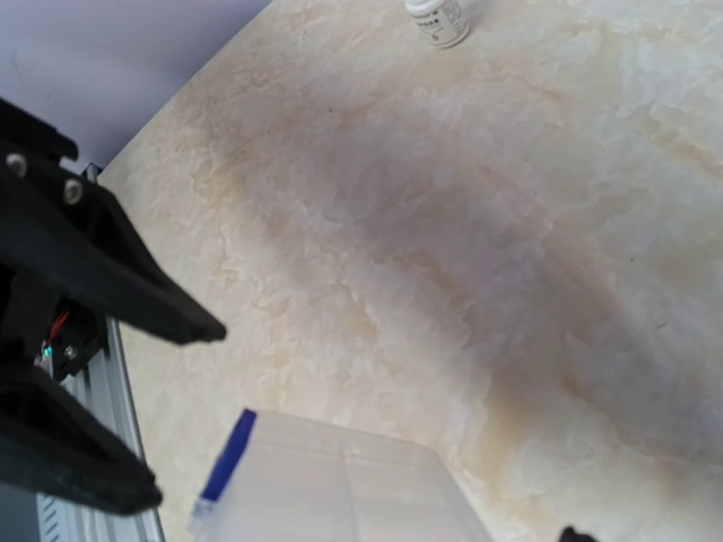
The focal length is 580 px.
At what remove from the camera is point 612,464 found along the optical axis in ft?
0.724

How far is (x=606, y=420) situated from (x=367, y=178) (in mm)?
221

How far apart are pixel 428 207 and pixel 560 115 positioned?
9.5cm

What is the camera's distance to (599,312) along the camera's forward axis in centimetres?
25.5

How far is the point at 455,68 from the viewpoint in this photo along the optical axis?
1.275 ft

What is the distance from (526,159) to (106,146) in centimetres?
55.6

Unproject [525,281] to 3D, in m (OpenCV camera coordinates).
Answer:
(0.085, 0.005, 0.284)

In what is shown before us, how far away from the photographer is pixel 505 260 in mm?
296

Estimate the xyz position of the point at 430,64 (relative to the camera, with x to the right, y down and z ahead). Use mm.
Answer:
(55, -151, 405)

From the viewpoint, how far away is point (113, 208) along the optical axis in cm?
15.2

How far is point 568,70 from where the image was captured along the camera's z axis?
331mm

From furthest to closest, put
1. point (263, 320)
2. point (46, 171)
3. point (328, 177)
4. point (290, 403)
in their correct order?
point (328, 177)
point (263, 320)
point (290, 403)
point (46, 171)

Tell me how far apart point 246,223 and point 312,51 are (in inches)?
7.32

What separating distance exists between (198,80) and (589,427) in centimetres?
55.5

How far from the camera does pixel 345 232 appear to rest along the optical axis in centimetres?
37.2

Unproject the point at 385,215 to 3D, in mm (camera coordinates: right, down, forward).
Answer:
(19, -35, 359)

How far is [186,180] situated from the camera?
523 millimetres

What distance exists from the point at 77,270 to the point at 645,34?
0.338 m

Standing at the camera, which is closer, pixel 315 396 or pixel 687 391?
pixel 687 391

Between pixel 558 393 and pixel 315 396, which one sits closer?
pixel 558 393

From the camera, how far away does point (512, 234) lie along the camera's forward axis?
0.301 meters

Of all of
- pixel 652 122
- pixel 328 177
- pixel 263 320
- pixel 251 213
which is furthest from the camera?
pixel 251 213

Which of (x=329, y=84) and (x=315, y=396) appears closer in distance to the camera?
(x=315, y=396)
